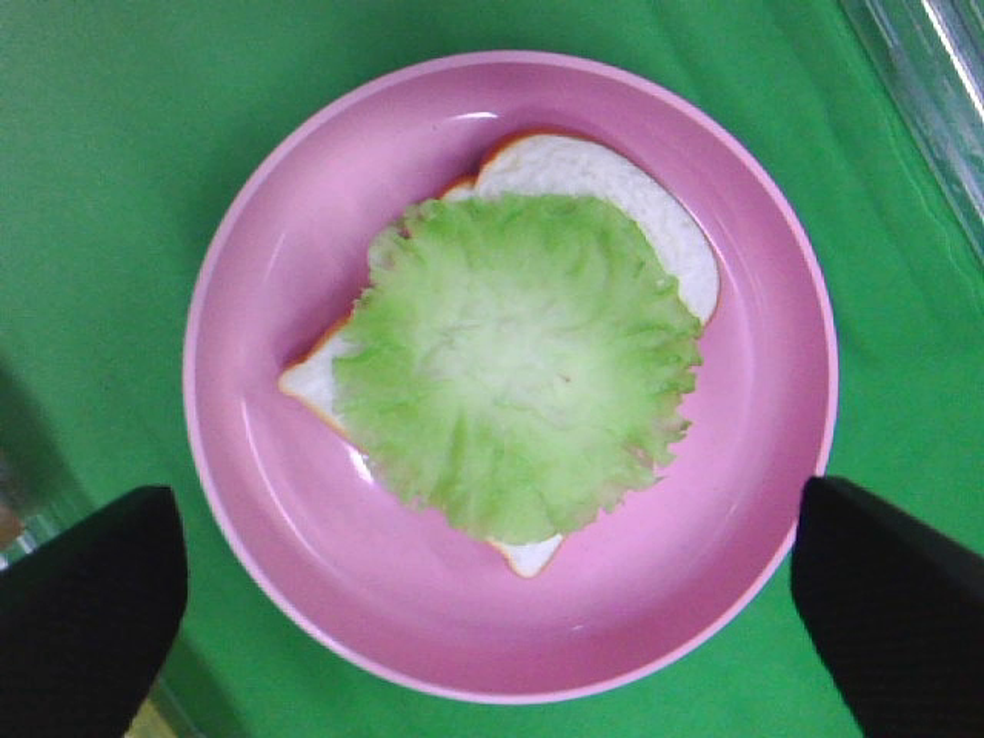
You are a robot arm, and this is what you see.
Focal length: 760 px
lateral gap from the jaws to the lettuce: 1.0 centimeters right
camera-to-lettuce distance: 24.5 centimeters
